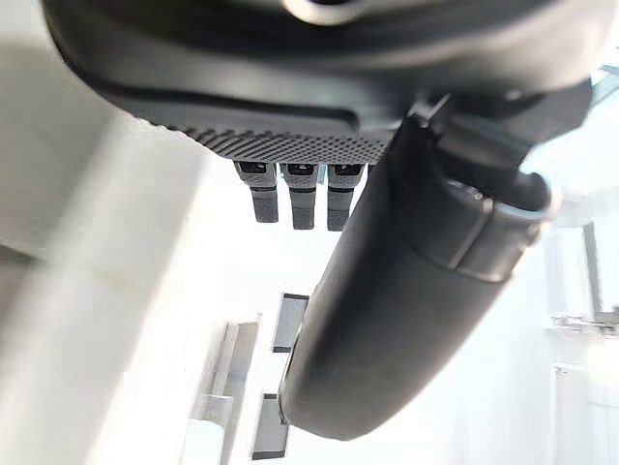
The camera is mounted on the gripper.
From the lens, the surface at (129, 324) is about 126 mm away.
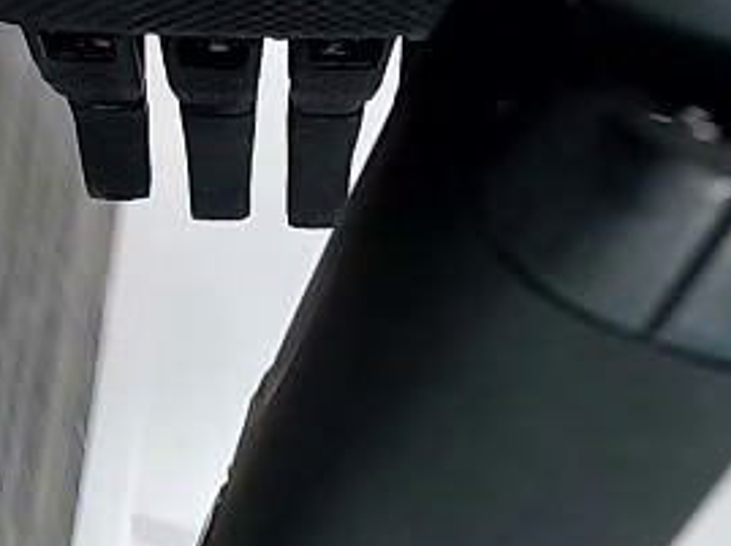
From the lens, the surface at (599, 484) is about 60 mm away.
